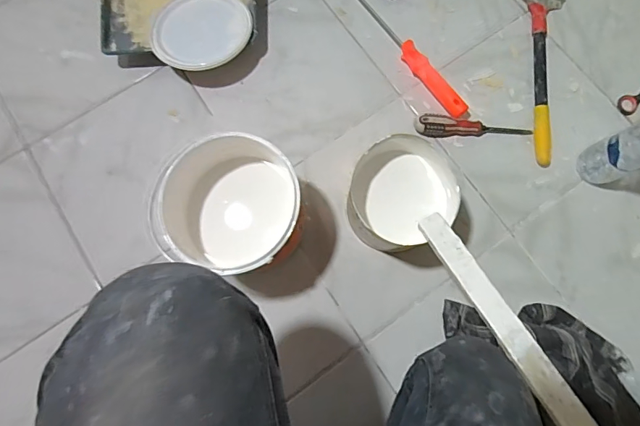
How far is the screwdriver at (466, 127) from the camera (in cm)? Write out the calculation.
Edges: (416, 129), (531, 130)
Physical size across the view ≈ 19.6 cm
Size in pixels = √((531 - 416)² + (130 - 129)²) = 115 px
Focal length ≈ 440 px
Depth = focal length × physical size / size in pixels = 440 × 19.6 / 115 = 75.0 cm
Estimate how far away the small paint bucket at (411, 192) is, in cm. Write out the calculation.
Edges: (400, 133), (400, 251)
Physical size across the view ≈ 17.7 cm
Size in pixels = 251 - 133 = 118 px
Depth = focal length × physical size / size in pixels = 440 × 17.7 / 118 = 66.0 cm
